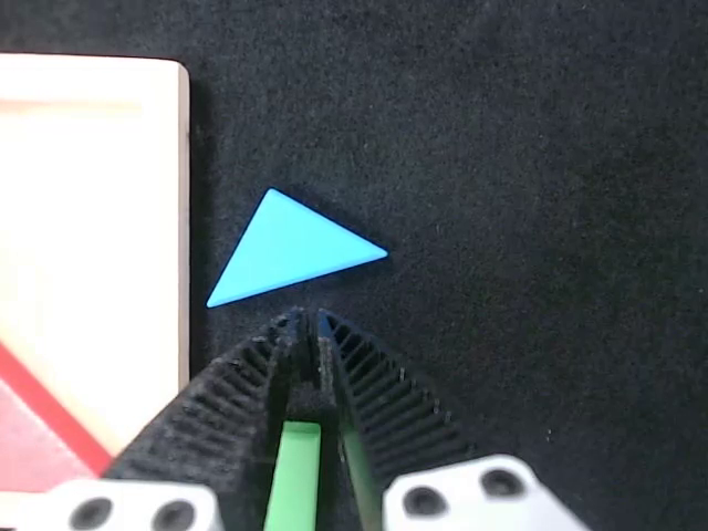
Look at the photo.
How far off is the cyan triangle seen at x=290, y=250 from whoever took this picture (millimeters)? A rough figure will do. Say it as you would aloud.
one hundred twenty-five millimetres
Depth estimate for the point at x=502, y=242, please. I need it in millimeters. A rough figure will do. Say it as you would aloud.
one hundred thirty-five millimetres
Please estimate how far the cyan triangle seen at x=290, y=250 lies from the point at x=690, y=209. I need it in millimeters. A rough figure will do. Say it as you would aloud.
one hundred eight millimetres
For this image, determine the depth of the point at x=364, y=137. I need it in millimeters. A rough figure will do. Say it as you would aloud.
one hundred thirty-two millimetres
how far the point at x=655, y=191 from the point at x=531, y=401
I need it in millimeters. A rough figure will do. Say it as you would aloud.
sixty-six millimetres
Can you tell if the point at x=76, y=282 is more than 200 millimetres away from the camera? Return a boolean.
false
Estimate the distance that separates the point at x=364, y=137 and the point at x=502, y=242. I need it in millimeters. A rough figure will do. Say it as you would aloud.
forty-seven millimetres
